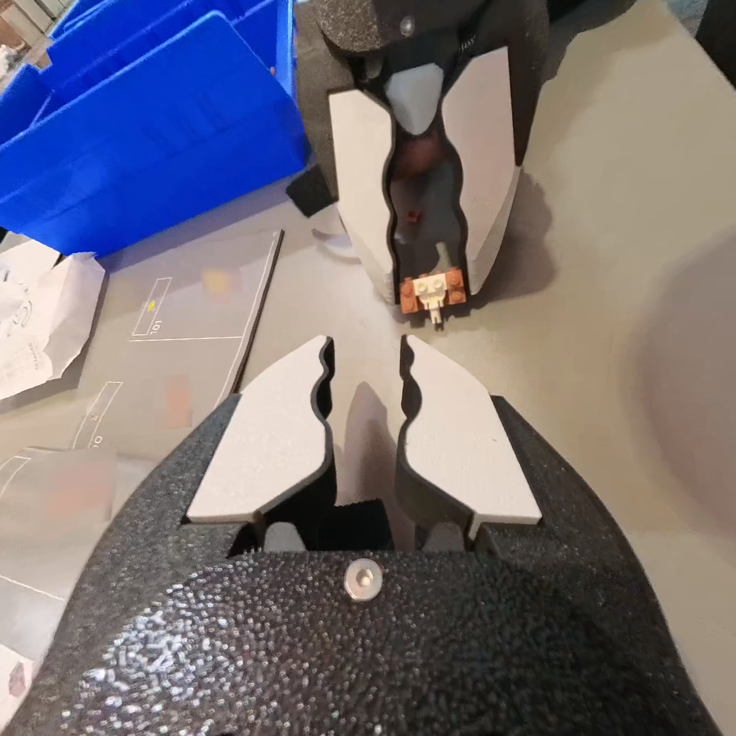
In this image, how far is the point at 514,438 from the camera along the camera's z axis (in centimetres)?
7.9

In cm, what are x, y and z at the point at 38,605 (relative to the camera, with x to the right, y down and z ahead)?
(-15.6, 11.3, 15.1)

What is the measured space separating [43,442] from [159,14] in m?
0.412

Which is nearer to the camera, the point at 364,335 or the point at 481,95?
the point at 481,95

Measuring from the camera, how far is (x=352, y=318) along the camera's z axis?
19.0 centimetres

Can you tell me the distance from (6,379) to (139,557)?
34.3 centimetres

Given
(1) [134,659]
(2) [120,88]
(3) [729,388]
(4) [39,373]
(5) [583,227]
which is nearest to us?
(1) [134,659]

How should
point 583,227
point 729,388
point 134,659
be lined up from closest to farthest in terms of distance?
point 134,659 → point 729,388 → point 583,227

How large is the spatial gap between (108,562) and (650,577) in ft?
0.506

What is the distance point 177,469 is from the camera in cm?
7.1

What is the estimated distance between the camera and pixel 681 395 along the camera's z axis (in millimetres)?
122

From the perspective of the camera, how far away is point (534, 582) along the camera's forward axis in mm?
49

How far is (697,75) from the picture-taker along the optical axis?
0.173 m

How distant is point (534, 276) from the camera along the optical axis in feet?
0.528

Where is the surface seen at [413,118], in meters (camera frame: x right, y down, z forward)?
(0.023, -0.123, 0.153)

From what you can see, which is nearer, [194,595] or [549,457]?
[194,595]

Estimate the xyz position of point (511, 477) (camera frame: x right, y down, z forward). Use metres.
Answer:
(0.032, 0.024, 0.069)

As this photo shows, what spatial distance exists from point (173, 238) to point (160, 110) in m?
0.107

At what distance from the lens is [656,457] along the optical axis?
0.118m

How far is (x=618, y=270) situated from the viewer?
0.485ft

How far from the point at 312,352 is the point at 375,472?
0.071 meters

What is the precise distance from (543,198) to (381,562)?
8.01 inches
